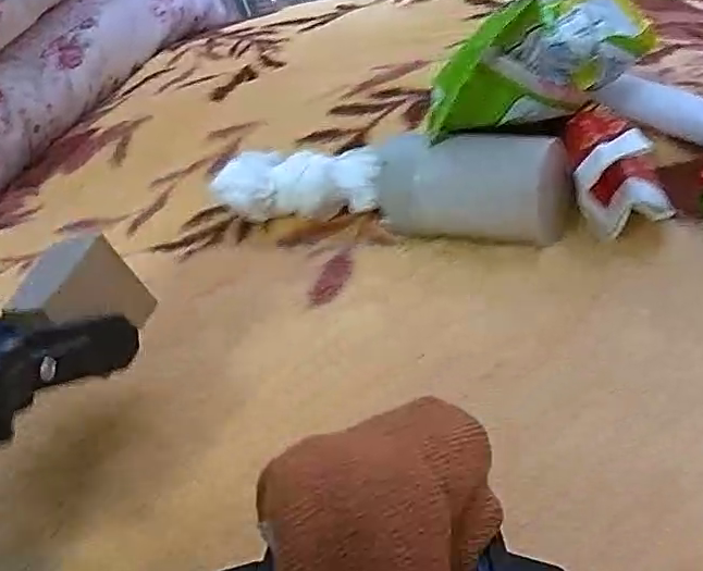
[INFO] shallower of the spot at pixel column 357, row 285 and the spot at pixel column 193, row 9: The spot at pixel column 357, row 285.
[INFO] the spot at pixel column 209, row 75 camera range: 60.8 cm.
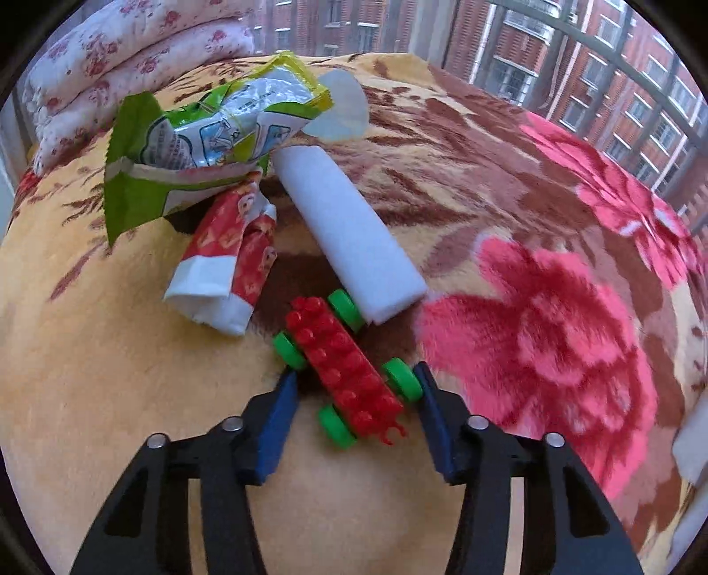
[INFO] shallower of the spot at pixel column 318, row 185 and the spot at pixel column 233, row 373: The spot at pixel column 233, row 373.
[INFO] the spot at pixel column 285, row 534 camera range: 7.4 cm.
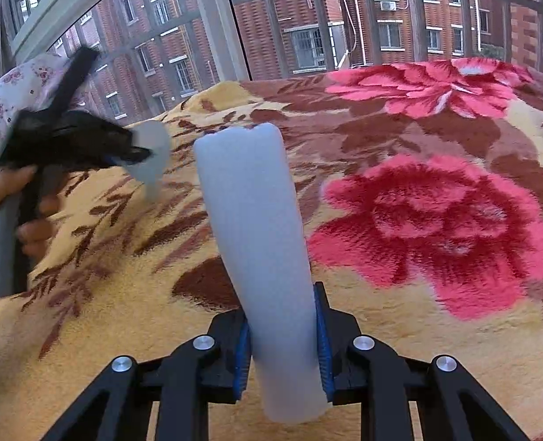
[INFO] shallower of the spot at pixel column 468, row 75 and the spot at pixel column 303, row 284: The spot at pixel column 303, row 284.
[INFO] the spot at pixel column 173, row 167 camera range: 33.7 cm.
